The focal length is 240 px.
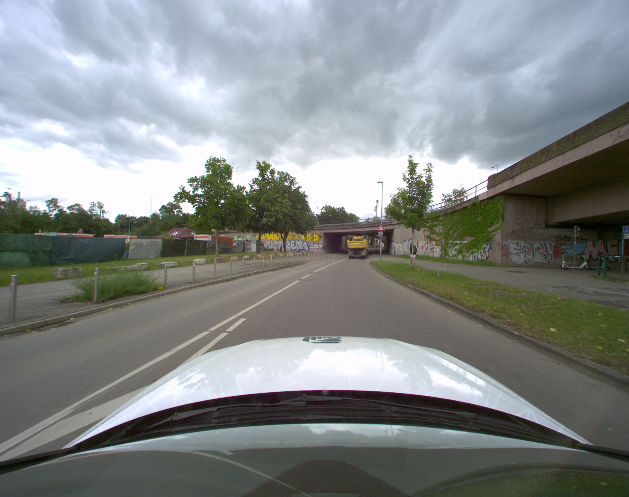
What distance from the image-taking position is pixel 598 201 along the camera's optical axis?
14.7 meters

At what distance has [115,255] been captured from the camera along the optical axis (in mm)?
17956

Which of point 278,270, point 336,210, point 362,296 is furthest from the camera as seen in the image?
point 336,210

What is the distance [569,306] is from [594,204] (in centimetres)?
1602

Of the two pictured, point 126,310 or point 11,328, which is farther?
point 126,310

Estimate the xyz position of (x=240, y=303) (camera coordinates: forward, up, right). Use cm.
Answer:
(662, -156, -221)

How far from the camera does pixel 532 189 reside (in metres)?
17.0

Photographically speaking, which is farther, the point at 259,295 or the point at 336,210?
the point at 336,210

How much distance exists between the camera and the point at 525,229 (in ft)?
59.1

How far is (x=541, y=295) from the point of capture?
631cm

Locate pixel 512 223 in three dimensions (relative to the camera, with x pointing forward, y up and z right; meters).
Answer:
(18.13, 1.80, 14.91)

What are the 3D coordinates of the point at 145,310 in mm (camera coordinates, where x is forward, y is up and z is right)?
(5822, -1546, -4290)

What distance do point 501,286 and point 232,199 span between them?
20.4 m

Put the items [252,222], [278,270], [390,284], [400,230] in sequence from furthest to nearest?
[400,230]
[252,222]
[278,270]
[390,284]

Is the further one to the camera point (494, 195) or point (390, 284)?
point (494, 195)

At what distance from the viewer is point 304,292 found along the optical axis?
8.27 metres

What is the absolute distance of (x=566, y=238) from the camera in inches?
699

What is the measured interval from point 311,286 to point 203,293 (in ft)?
12.8

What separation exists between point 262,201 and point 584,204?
27511 millimetres

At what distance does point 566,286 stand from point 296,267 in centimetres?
1517

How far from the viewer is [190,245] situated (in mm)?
26355

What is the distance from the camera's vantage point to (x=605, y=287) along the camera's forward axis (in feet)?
27.0

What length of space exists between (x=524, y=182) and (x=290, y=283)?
16.8 meters
